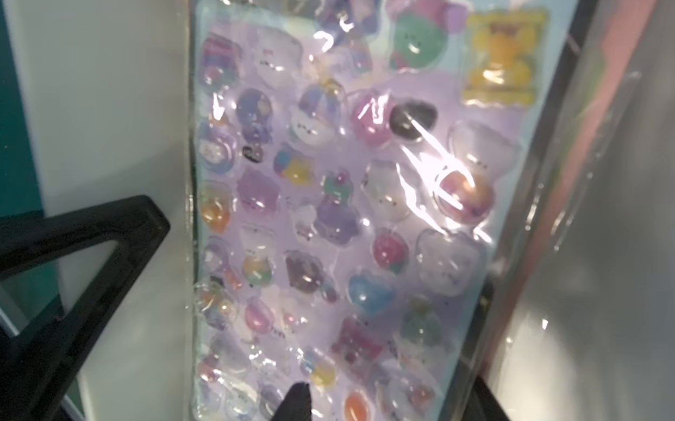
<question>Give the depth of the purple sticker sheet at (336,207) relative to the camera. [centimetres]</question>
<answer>10.1</answer>
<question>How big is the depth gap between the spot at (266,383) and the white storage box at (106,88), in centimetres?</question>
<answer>2.4</answer>
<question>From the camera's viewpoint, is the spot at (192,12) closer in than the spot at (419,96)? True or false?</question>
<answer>false</answer>
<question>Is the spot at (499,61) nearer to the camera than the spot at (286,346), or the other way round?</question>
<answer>spot at (499,61)</answer>
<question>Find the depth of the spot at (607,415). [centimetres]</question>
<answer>12.0</answer>
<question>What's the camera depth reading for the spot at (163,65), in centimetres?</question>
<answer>11.6</answer>
